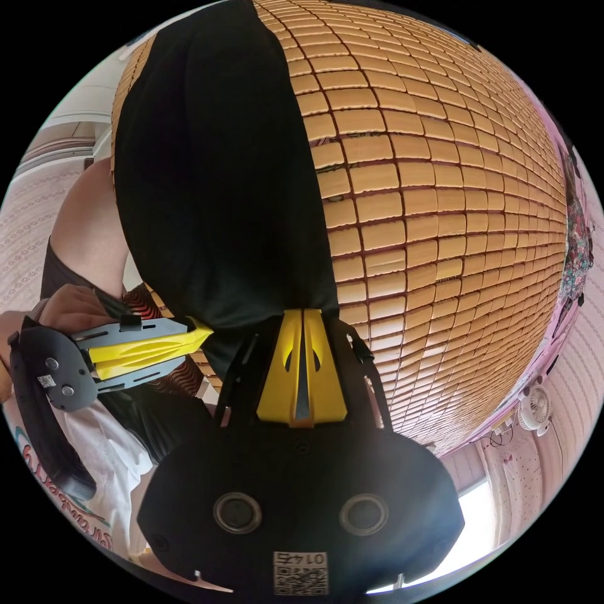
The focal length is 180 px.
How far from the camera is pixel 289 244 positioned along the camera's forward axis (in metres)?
0.116
